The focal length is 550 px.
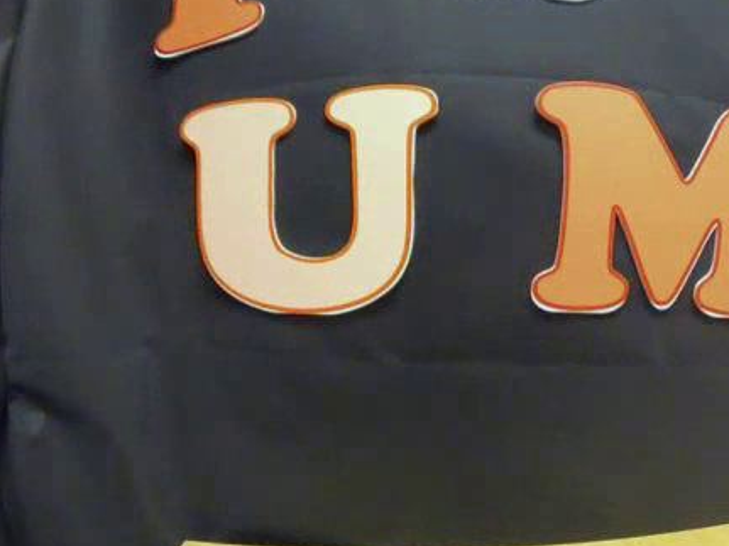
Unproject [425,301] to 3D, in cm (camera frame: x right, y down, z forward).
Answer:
(7.7, 4.1, 68.1)

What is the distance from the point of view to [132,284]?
708 mm

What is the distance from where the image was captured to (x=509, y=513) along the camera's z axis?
0.672 m

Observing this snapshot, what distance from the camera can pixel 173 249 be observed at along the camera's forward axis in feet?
2.360

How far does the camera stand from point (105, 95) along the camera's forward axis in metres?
0.693

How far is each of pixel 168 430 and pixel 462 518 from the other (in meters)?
0.446

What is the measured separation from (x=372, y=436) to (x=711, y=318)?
512 mm

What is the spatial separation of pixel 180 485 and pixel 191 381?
0.594 feet

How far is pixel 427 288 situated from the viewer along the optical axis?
0.679 meters

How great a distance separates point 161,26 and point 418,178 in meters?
0.487

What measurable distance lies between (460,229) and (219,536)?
1.994 ft

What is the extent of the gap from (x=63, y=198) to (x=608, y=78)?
29.81 inches

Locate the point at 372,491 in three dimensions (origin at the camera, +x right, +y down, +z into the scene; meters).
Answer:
(0.009, 0.339, 0.689)

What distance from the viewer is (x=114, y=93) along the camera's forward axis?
2.288 ft

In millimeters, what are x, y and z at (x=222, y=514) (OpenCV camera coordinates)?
(-216, 392, 698)

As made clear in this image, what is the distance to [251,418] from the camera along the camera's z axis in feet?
2.309

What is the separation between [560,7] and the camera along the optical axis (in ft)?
2.124

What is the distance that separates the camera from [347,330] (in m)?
0.695
